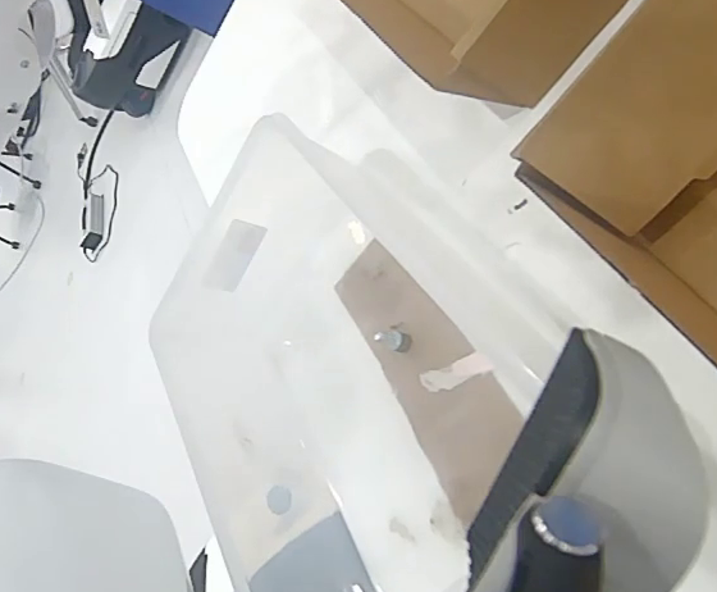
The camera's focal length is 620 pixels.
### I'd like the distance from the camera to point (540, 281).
Roughly 355 mm from the viewpoint.

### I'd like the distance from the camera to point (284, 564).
Roughly 356 mm from the viewpoint.

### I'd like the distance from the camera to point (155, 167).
Roughly 2489 mm from the viewpoint.

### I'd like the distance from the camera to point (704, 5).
Roughly 267 mm from the viewpoint.

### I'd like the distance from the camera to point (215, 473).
Roughly 383 mm from the viewpoint.

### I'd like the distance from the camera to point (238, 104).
Roughly 625 mm from the viewpoint.

